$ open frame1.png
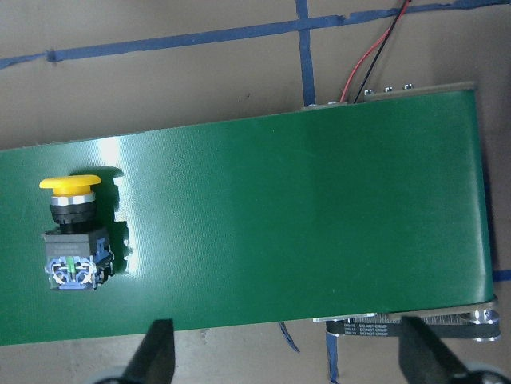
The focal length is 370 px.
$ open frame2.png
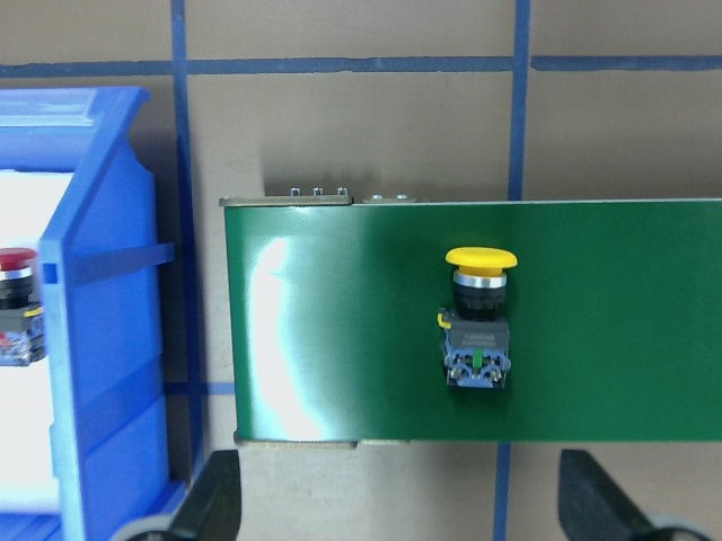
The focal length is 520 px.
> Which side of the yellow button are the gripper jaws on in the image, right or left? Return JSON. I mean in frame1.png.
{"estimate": "right"}
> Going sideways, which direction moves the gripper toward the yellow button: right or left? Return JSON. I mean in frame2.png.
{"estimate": "right"}
